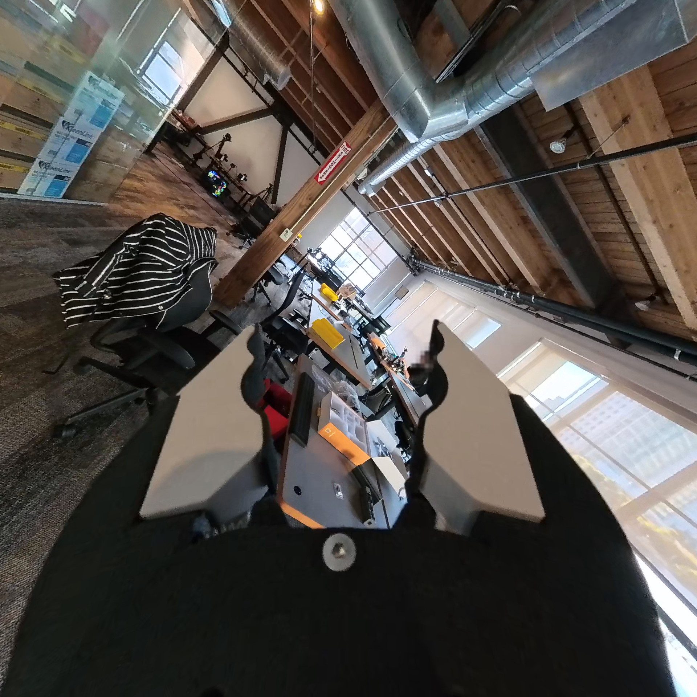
depth separation the striped garment located at column 139, row 271 to the orange-edged box located at column 341, row 433: 0.25 m
camera-to-black keyboard located at column 303, row 407 distance: 1.43 m
Distance (the striped garment located at column 139, row 271, the grey desk located at column 320, row 486): 1.10 m
the grey desk located at column 320, row 486 distance from lens: 1.13 m
more distant of the spot at pixel column 696, row 516 / the spot at pixel column 497, row 64: the spot at pixel column 696, row 516
the spot at pixel column 504, row 426 camera depth: 0.08 m
viewer distance to the spot at pixel column 218, row 36: 2.71 m
farther target (the spot at pixel column 122, row 210, the spot at pixel column 542, row 51): the spot at pixel column 122, row 210
